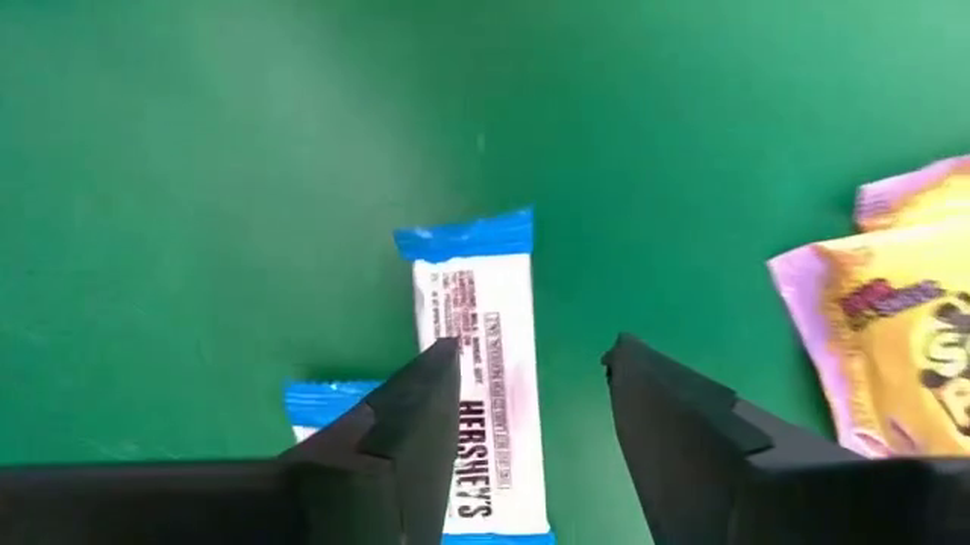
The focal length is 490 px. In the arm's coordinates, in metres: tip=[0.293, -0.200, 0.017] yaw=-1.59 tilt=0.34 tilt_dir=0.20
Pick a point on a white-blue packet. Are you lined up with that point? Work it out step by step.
White-blue packet: at (488, 377)
Spot straight below the gripper: (540, 345)
Error right in the image ≈ -0.013 m
Error up in the image ≈ -0.008 m
Image right, in the arm's axes = (cos(yaw), sin(yaw)) = (cos(-1.59), sin(-1.59)) = (-0.019, -1.000)
Image up, in the arm's axes = (-sin(yaw), cos(yaw)) = (1.000, -0.019)
Move = error right × image right + error up × image up = -0.013 × (-0.019, -1.000) + (-0.008) × (1.000, -0.019) = (-0.008, 0.013) m
Goal = tip + move = (0.293, -0.200) + (-0.008, 0.013) = (0.285, -0.187) m
Distance to move = √((-0.008)² + 0.013²) = 0.015 m
Lined up (within 0.02 m)? 0.015 < 0.02, so yes
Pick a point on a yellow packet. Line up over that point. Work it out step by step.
Yellow packet: at (894, 317)
Spot straight below the gripper: (540, 345)
Error right in the image ≈ 0.082 m
Error up in the image ≈ 0.009 m
Image right, in the arm's axes = (cos(yaw), sin(yaw)) = (cos(-1.59), sin(-1.59)) = (-0.019, -1.000)
Image up, in the arm's axes = (-sin(yaw), cos(yaw)) = (1.000, -0.019)
Move = error right × image right + error up × image up = 0.082 × (-0.019, -1.000) + 0.009 × (1.000, -0.019) = (0.007, -0.082) m
Goal = tip + move = (0.293, -0.200) + (0.007, -0.082) = (0.300, -0.282) m
Distance to move = √(0.007² + (-0.082)²) = 0.082 m
Lined up already (within 0.02 m)? 0.082 ≥ 0.02, so no
